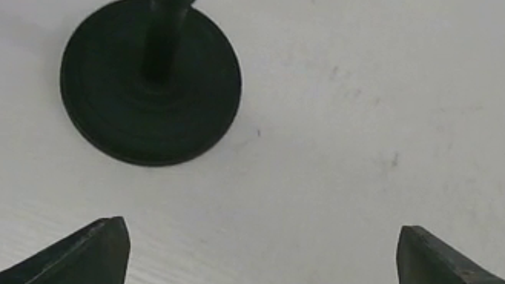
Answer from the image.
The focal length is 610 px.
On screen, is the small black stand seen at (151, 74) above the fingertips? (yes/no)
Yes.

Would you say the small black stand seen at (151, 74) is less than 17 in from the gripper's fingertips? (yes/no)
Yes.

